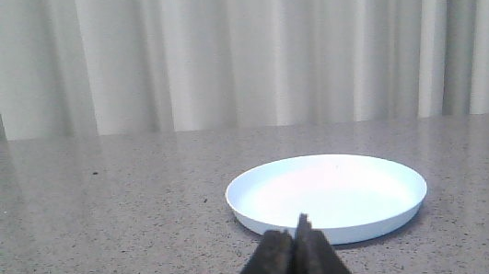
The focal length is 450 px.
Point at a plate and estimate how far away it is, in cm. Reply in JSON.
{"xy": [355, 198], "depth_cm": 44.1}
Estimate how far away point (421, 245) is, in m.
0.346
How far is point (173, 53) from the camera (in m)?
0.729
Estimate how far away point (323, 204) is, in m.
0.431
